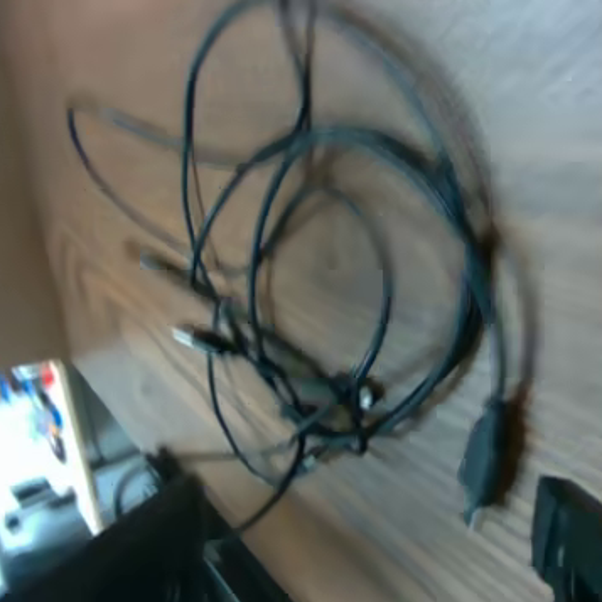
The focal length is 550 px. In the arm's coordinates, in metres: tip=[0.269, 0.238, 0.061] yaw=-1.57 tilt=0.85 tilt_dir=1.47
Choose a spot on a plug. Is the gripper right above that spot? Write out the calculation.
Plug: at (484, 447)
Going straight down, the gripper lands at: (595, 372)
Gap right in the picture ≈ -0.029 m
Gap up in the picture ≈ -0.036 m
Picture right, in the arm's axes = (cos(yaw), sin(yaw)) = (cos(-1.57), sin(-1.57)) = (0.001, -1.000)
Picture up, in the arm's axes = (-sin(yaw), cos(yaw)) = (1.000, 0.001)
Move = gap right × picture right + gap up × picture up = -0.029 × (0.001, -1.000) + (-0.036) × (1.000, 0.001) = (-0.036, 0.029) m
New position = tip + move = (0.269, 0.238) + (-0.036, 0.029) = (0.233, 0.267) m
Length of the move = √((-0.036)² + 0.029²) = 0.046 m
Lined up (within 0.02 m)? 0.046 ≥ 0.02, so no
